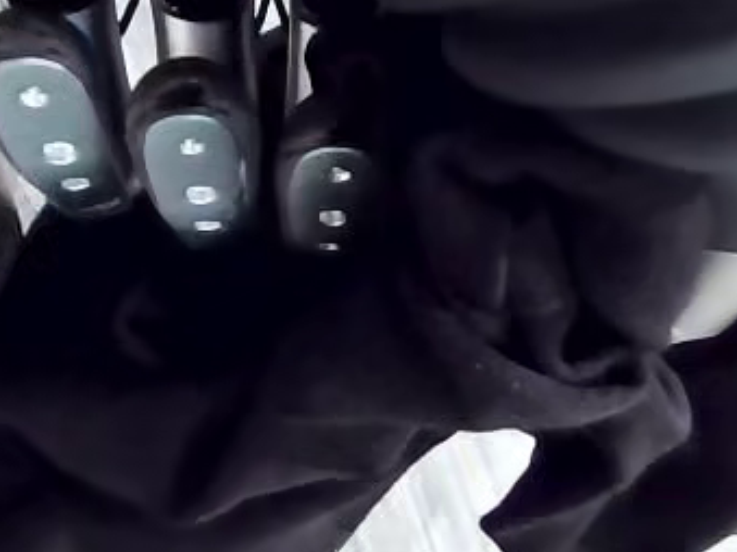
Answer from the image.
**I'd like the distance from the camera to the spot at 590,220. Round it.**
I'd estimate 3 inches.

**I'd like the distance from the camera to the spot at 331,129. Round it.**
I'd estimate 3 inches.

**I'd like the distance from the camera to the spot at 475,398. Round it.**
I'd estimate 3 inches.

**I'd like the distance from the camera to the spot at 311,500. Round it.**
I'd estimate 4 inches.

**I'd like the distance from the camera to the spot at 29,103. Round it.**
I'd estimate 3 inches.

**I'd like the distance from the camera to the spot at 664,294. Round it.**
I'd estimate 3 inches.

